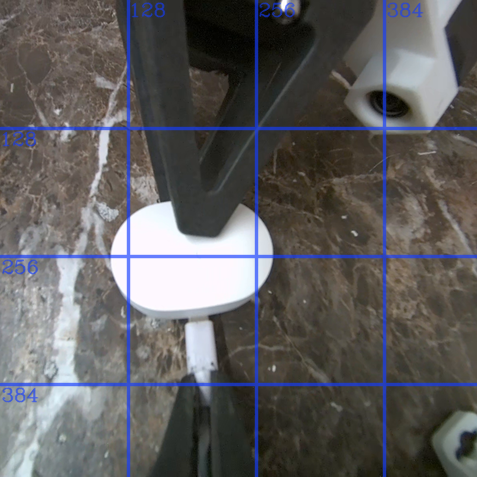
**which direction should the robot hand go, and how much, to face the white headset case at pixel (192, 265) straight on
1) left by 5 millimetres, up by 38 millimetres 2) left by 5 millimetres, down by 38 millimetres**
1)

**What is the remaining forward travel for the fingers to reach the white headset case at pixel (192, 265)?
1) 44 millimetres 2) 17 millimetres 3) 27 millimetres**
2)

